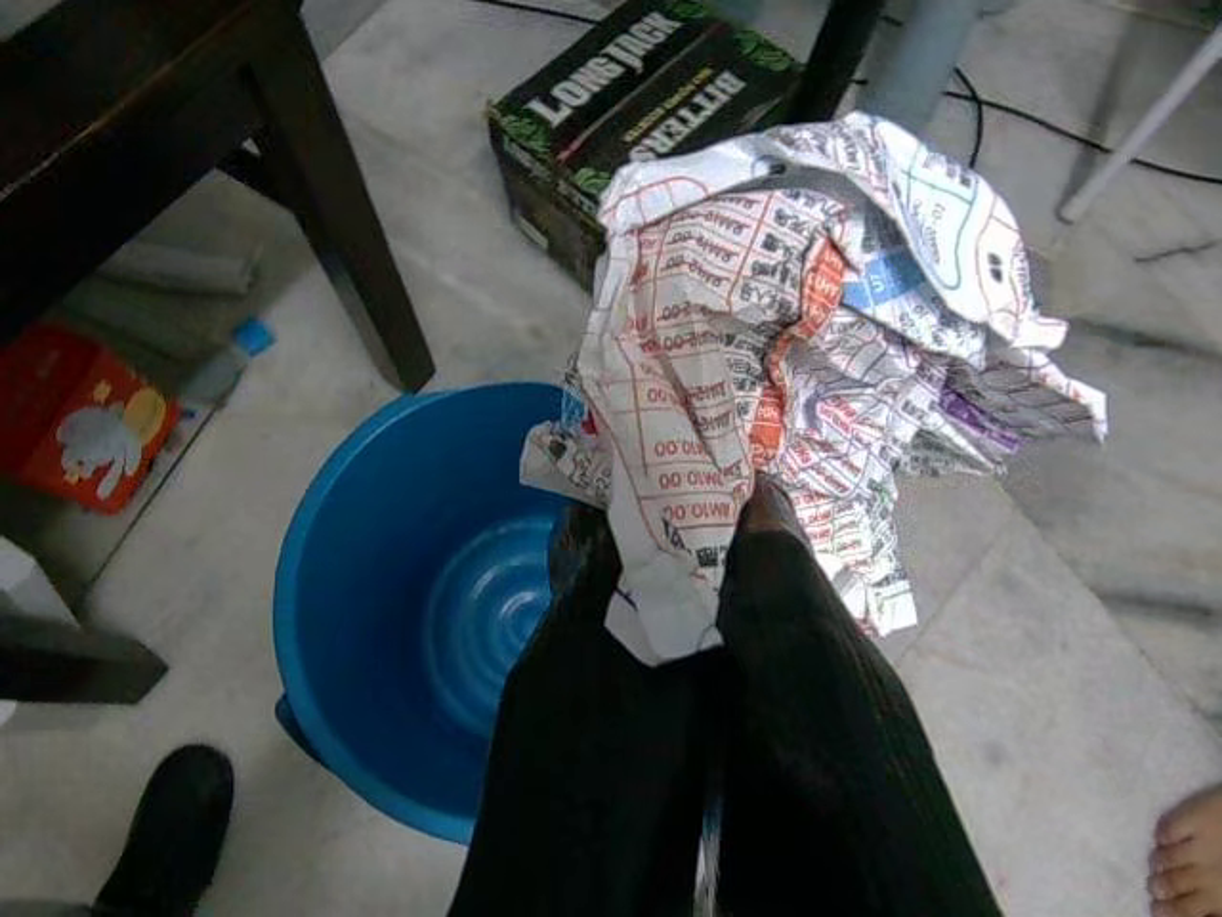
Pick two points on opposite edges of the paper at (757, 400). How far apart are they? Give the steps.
Physical span ≈ 6.1 cm
Edges: (572, 494), (1026, 265)
Apparent span = √((1026 - 572)² + (494 - 265)²) = 508 px
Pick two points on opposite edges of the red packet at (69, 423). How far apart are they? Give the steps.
Physical span ≈ 11.5 cm
Edges: (40, 489), (104, 348)
Apparent span = √((104 - 40)² + (489 - 348)²) = 155 px
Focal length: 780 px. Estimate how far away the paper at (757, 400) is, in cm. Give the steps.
Distance from the camera = focal length × physical span / apparent span = 780 × 6.1 / 508 = 9.4 cm
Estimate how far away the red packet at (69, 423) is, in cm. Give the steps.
Distance from the camera = focal length × physical span / apparent span = 780 × 11.5 / 155 = 57.9 cm
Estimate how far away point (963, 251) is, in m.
0.09
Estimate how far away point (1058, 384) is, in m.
0.10
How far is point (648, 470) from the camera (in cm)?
6.9
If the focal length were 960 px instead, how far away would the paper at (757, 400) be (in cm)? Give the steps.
Distance from the camera = focal length × physical span / apparent span = 960 × 6.1 / 508 = 11.5 cm
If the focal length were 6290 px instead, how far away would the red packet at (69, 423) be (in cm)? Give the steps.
Distance from the camera = focal length × physical span / apparent span = 6290 × 11.5 / 155 = 466.7 cm
